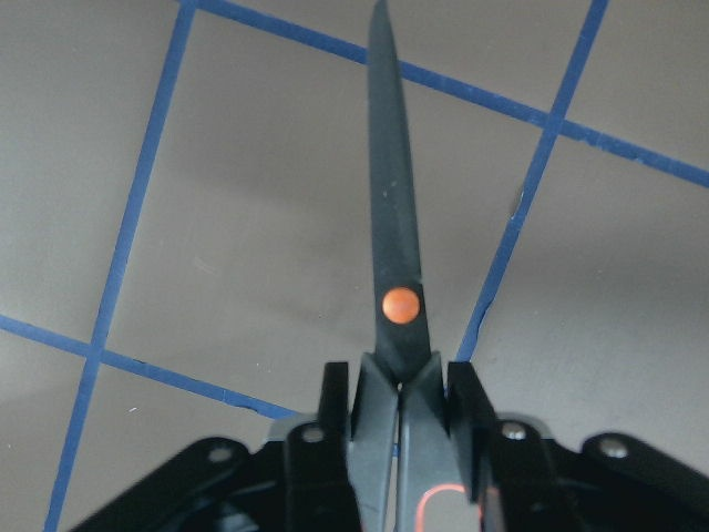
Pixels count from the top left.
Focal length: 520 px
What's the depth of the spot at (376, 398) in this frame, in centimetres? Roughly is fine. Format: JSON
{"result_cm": 14}
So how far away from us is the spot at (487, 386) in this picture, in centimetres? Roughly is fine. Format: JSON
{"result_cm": 35}
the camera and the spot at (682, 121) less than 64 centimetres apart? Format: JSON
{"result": true}
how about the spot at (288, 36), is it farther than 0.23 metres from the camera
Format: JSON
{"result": true}
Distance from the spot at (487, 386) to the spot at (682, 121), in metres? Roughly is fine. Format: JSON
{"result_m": 0.21}
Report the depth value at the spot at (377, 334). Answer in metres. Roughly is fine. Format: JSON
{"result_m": 0.15}
